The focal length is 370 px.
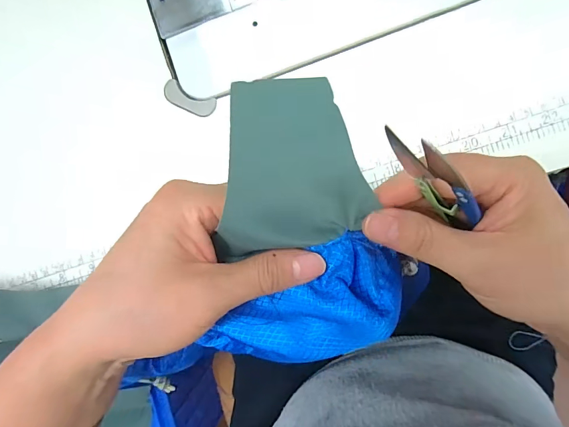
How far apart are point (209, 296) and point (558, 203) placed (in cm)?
16.3

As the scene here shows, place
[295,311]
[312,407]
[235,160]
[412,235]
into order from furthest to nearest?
1. [312,407]
2. [295,311]
3. [412,235]
4. [235,160]

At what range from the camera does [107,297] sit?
0.509 feet

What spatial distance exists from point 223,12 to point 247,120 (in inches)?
6.26

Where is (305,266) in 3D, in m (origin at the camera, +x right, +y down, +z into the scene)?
(0.010, 0.025, 0.181)

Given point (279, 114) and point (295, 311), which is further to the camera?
point (295, 311)

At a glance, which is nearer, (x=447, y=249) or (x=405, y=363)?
(x=447, y=249)

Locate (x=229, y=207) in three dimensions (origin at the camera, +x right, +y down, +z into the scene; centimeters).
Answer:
(-2.4, -0.2, 16.1)

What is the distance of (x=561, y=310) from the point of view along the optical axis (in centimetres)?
16.8

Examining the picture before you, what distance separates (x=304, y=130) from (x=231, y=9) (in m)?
0.162

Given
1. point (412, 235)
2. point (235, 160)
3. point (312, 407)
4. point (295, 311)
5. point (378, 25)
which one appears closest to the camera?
point (235, 160)

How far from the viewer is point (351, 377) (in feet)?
1.057

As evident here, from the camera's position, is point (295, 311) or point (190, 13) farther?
point (190, 13)

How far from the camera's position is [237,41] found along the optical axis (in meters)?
0.268

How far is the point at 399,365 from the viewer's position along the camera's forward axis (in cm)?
32.7

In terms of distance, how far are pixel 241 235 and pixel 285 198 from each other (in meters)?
0.026

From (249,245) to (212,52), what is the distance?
0.165 metres

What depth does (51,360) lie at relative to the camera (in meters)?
0.162

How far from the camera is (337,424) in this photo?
0.274 metres

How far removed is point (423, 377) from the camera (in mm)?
308

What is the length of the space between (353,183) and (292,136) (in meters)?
0.037

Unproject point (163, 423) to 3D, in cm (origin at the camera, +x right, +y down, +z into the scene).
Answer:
(-18.3, 31.7, 56.6)

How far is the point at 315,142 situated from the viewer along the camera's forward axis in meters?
0.165
